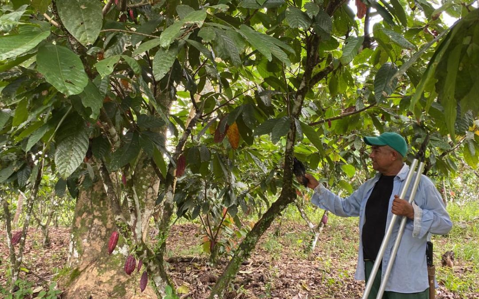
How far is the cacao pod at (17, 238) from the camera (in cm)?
252.5
